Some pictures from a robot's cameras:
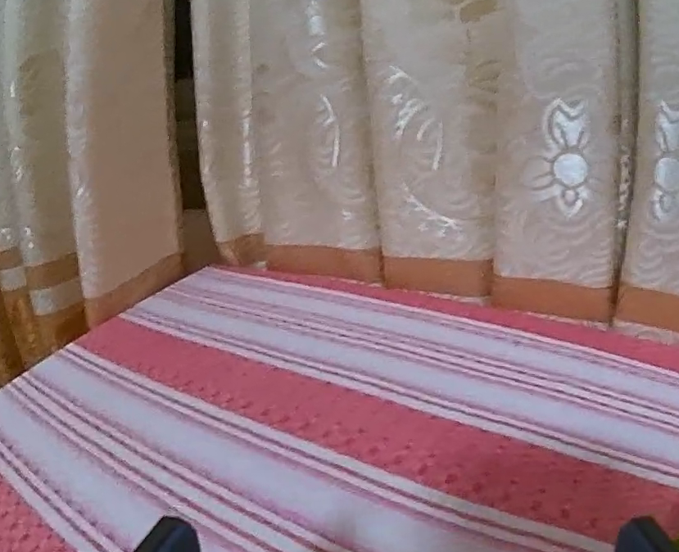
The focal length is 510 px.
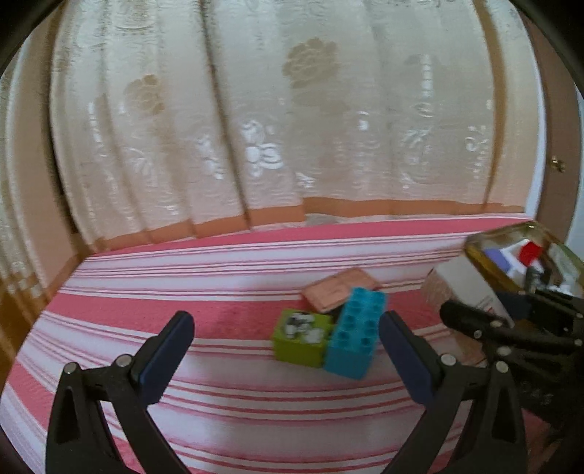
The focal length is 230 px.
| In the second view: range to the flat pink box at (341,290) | 20.9 cm |
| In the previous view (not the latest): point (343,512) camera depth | 19.9 cm |
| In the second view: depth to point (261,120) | 25.8 cm |
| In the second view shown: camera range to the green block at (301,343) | 14.9 cm |
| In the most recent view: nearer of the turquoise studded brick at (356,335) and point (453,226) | The turquoise studded brick at (356,335) |
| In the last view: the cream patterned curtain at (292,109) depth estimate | 29.3 cm |
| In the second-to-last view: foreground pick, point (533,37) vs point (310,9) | Point (533,37) |
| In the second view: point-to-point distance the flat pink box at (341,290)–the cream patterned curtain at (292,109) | 27.0 cm |
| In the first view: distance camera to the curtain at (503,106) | 32.0 cm |
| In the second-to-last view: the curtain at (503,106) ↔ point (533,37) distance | 5.5 cm |
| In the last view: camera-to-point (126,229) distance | 34.3 cm |
